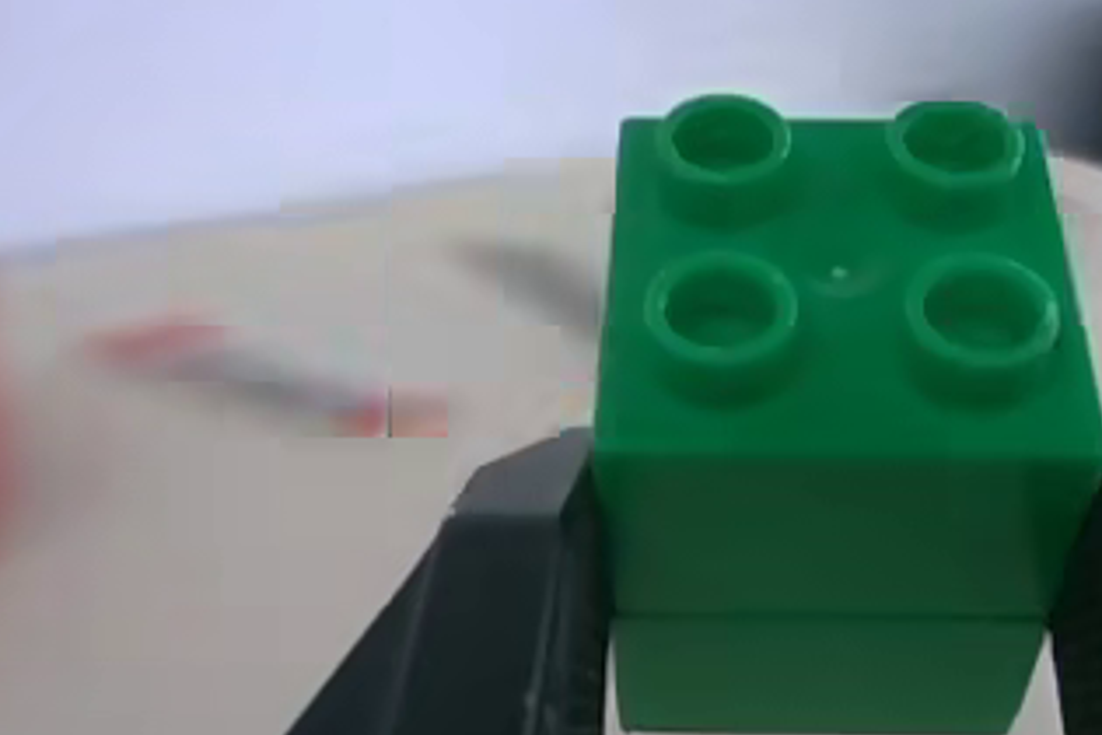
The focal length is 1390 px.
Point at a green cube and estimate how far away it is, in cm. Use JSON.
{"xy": [841, 404], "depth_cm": 8.7}
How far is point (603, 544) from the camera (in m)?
0.091
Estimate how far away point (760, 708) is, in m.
0.107
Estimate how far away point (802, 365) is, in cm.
8.9
